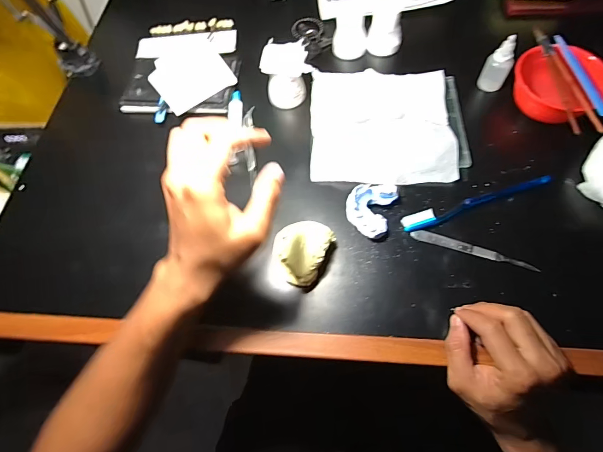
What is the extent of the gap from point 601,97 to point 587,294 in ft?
1.42

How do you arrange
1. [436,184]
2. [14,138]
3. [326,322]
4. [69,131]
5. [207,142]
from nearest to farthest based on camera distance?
[207,142], [326,322], [436,184], [69,131], [14,138]

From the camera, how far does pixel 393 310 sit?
36.0 centimetres

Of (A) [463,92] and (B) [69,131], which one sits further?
(A) [463,92]

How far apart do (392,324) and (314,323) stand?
82 mm

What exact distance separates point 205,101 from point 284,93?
0.11 metres

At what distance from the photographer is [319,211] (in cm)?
42.2

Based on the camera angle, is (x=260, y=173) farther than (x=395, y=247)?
No

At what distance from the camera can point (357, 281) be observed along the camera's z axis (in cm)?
37.9

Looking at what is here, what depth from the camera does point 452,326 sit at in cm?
33.5

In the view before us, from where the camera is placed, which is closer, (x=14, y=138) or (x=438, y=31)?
(x=438, y=31)

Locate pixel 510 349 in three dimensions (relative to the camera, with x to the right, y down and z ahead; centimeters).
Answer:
(17.8, 10.4, 28.0)

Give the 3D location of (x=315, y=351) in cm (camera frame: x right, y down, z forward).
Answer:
(1.5, 12.7, 34.7)

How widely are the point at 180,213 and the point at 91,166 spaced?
27.2 centimetres

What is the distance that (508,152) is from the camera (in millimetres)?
472

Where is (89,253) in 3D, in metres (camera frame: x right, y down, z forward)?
(-0.266, 0.034, 0.456)

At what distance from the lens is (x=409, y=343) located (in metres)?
0.34

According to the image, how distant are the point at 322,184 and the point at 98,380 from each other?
29.9 cm

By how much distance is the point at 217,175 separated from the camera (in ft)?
0.90

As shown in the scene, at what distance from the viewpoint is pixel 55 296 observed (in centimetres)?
43.7

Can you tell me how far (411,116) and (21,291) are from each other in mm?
529

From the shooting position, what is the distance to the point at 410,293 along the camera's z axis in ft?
1.20

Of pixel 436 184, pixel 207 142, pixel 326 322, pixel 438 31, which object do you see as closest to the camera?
pixel 207 142
